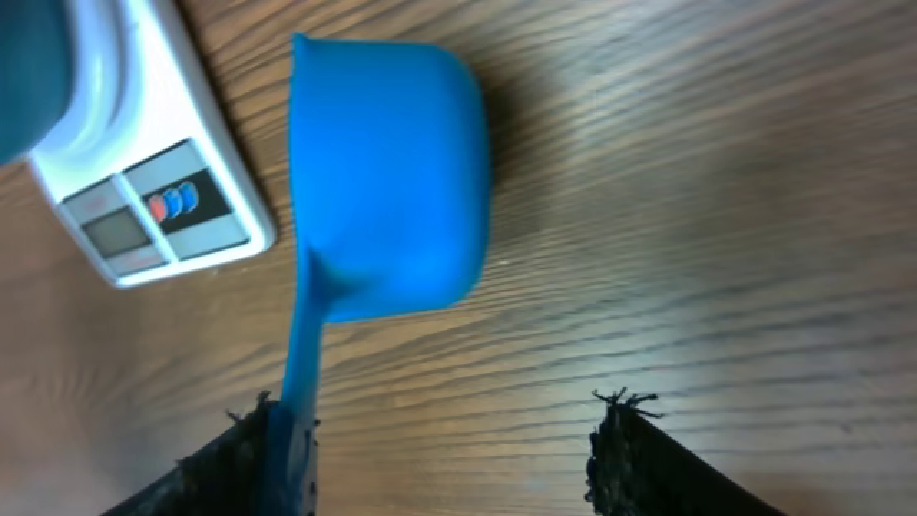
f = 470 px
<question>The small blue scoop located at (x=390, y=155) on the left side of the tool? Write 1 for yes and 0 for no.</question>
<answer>1</answer>
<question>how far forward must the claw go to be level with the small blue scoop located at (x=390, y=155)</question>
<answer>Still 0.05 meters.</answer>
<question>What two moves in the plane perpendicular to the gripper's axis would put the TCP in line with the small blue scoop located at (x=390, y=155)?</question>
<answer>Move the gripper 0.02 meters to the left and 0.05 meters up.</answer>
